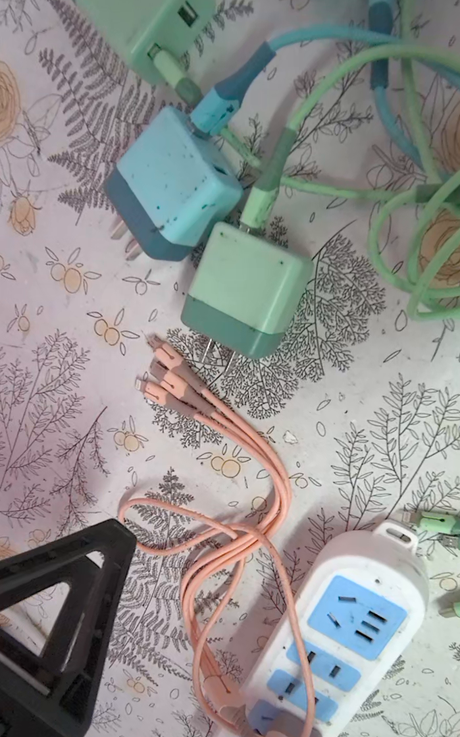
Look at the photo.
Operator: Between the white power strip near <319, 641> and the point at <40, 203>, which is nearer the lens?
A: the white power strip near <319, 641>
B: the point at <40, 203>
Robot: A
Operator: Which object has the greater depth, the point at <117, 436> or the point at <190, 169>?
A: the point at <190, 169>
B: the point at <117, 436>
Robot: B
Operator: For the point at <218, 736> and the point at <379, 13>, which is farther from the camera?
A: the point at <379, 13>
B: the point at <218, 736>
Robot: B
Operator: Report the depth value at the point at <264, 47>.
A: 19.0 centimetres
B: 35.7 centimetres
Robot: A
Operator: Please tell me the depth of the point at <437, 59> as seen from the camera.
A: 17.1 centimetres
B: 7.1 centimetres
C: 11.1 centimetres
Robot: A
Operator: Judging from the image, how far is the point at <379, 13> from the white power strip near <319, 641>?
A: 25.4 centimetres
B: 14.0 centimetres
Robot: A
